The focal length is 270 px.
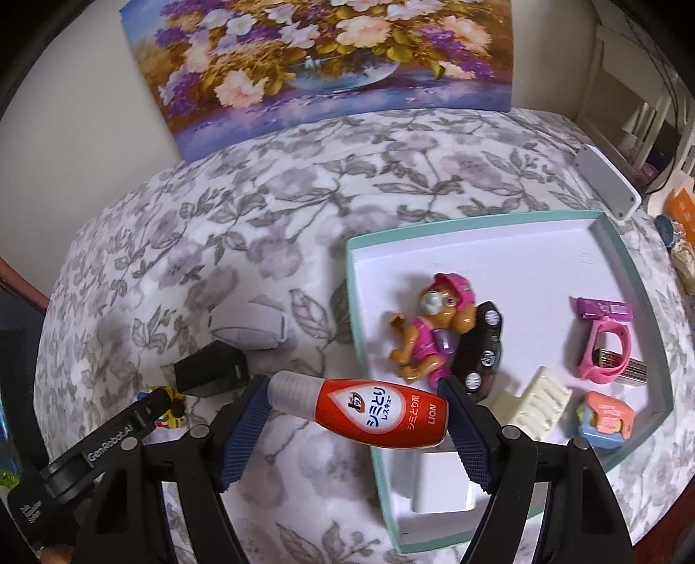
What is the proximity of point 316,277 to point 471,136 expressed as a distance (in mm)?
288

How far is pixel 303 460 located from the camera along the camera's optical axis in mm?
171

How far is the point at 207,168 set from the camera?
13.66 inches

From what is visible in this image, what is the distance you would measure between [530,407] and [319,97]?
44.9cm

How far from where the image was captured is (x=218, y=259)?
10.15 inches

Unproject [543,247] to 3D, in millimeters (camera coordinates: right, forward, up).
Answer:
(185, 206, 56)

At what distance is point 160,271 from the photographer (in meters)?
0.260

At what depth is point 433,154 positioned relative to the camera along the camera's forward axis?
0.905ft

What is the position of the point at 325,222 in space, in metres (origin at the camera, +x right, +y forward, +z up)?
(-0.026, 0.251, 0.081)

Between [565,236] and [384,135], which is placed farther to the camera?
[384,135]

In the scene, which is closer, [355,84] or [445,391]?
[445,391]

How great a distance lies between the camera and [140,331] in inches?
9.42

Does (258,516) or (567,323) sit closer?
(258,516)

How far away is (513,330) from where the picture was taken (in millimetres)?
182

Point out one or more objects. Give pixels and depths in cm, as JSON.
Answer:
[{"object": "black toy car", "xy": [484, 347], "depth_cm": 15.2}, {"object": "tray", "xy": [478, 224], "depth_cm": 20.2}, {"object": "pink toy dog", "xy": [428, 332], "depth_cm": 16.8}]

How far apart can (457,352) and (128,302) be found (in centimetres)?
36.3

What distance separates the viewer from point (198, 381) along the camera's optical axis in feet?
0.545

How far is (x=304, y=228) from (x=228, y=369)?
0.493 feet
